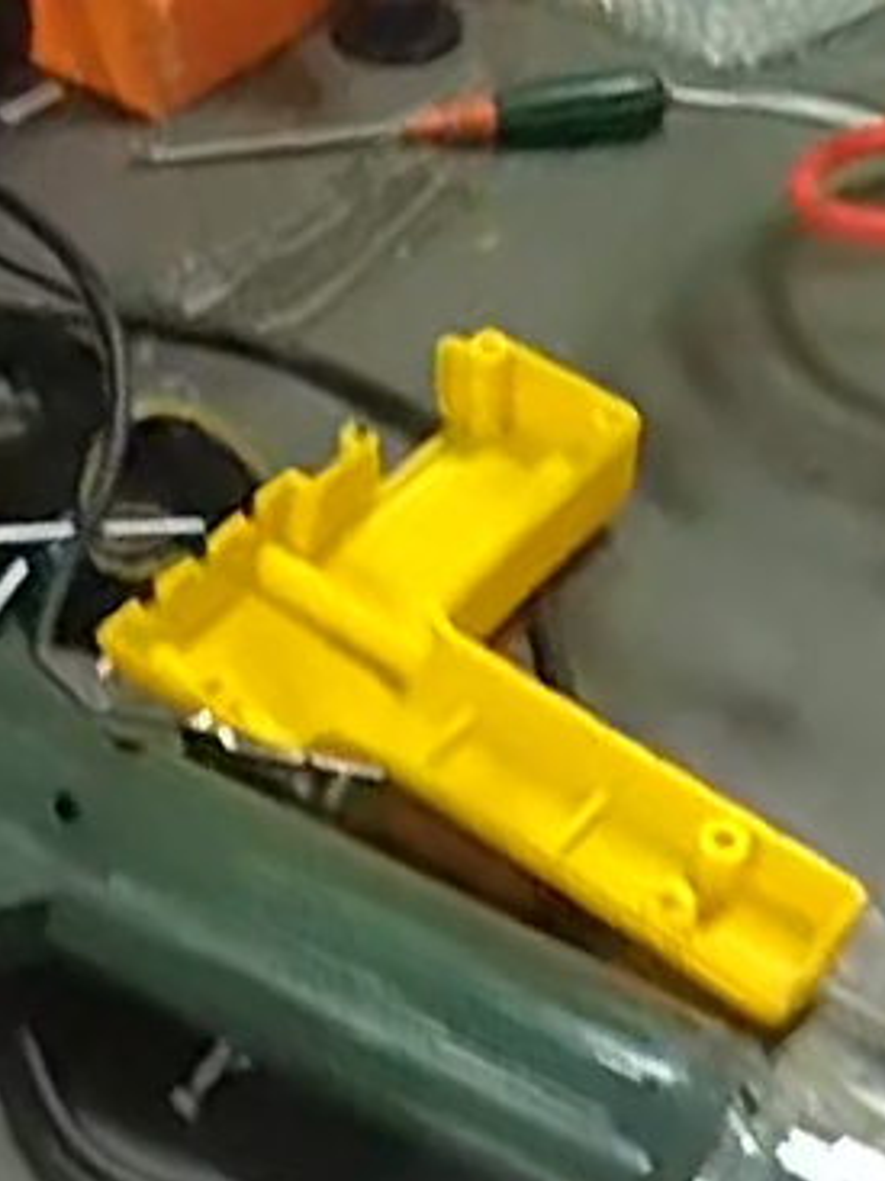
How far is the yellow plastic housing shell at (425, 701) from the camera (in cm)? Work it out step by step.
Edge pixels: (170, 564), (851, 931)
Actual size ~ 15.6 cm
Apparent size = sqrt((851 - 170)**2 + (931 - 564)**2) = 774 px
Focal length ~ 2060 px
Depth = focal length * actual size / apparent size = 2060 * 15.6 / 774 = 41.5 cm
